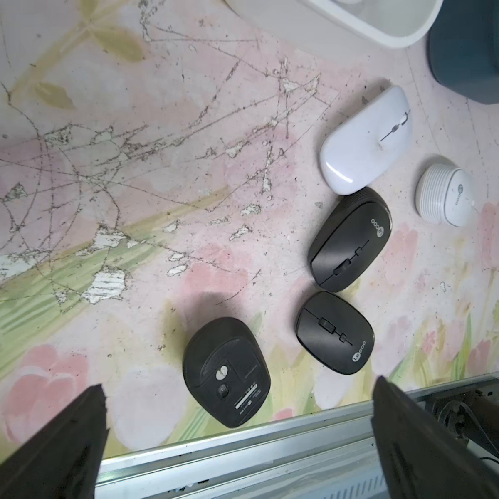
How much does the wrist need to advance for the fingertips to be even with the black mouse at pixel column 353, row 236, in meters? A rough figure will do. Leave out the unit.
0.16

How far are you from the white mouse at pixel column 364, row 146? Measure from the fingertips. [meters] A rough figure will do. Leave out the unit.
0.22

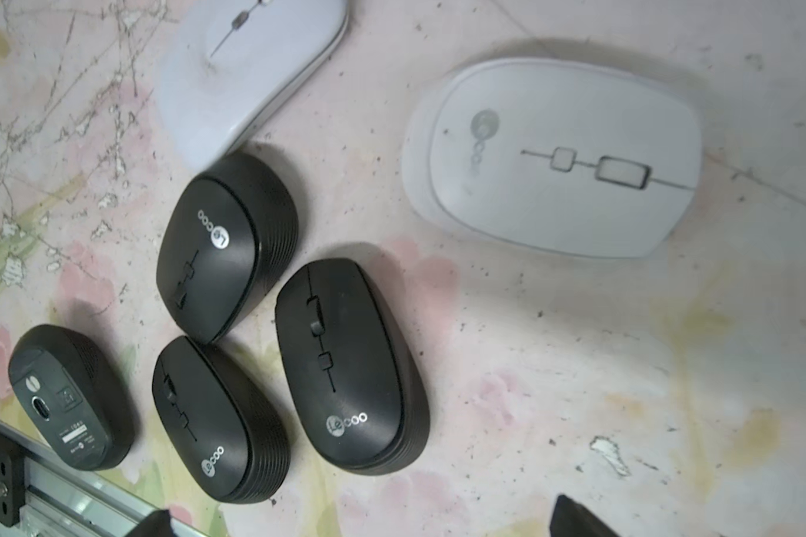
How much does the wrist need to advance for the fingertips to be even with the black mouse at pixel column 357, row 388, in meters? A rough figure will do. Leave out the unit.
0.07

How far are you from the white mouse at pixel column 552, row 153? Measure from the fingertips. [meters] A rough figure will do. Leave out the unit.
0.12

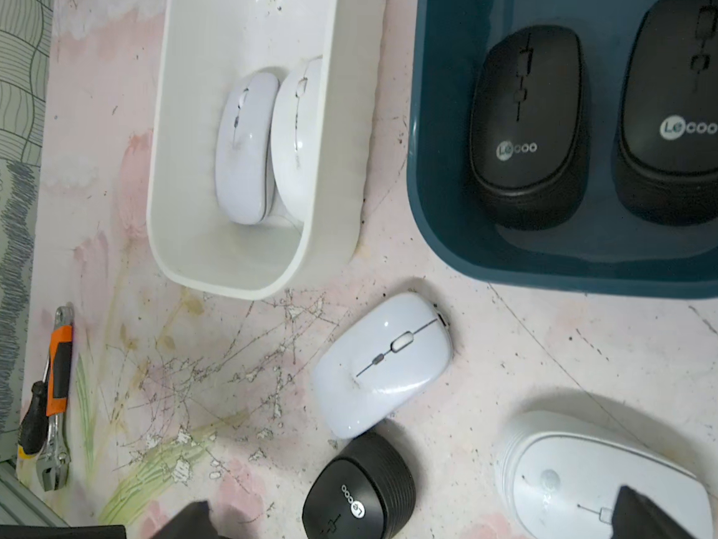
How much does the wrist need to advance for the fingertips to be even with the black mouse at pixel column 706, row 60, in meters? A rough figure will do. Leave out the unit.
0.14

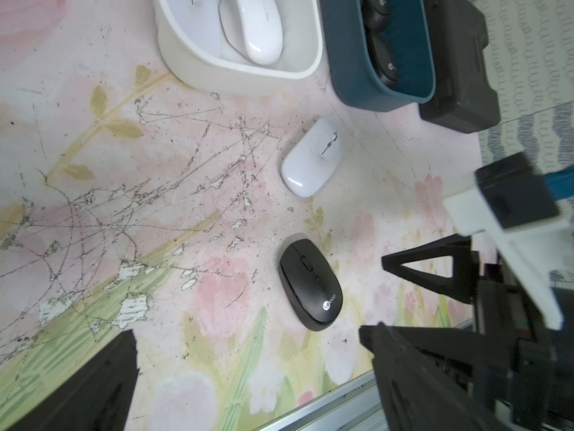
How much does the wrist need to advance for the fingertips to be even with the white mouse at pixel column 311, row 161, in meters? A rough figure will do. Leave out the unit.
0.21

